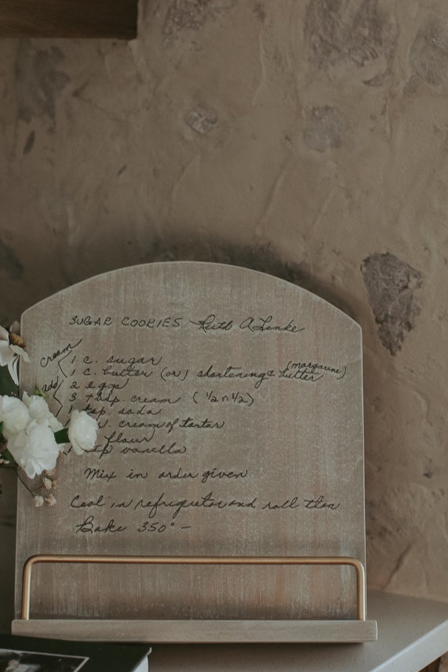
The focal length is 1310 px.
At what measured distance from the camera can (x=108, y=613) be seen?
1313mm

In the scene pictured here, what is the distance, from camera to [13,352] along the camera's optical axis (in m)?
1.32

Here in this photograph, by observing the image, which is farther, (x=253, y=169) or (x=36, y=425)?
(x=253, y=169)

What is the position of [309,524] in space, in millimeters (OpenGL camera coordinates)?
(89, -195, -1347)

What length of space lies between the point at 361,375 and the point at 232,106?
351 millimetres

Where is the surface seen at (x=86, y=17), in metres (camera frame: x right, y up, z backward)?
(-0.15, 0.36, -1.48)

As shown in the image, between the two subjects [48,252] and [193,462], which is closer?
[193,462]

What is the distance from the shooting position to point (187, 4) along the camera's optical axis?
1.50m

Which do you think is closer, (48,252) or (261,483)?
(261,483)

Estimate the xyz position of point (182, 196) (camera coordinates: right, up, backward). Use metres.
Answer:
(-0.05, 0.16, -1.54)

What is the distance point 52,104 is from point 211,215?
0.26 m

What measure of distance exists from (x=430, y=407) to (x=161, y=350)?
0.96 ft

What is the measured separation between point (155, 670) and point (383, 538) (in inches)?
12.8

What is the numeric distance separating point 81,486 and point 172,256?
333 millimetres

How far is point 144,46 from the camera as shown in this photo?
154cm

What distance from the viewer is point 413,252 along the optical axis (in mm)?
1390

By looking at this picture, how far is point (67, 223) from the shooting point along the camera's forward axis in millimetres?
1627

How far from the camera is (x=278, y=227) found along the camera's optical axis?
1474 mm

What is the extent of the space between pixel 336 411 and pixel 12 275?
523 millimetres

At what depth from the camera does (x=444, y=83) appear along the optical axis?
1.34 meters

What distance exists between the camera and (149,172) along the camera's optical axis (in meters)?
1.56
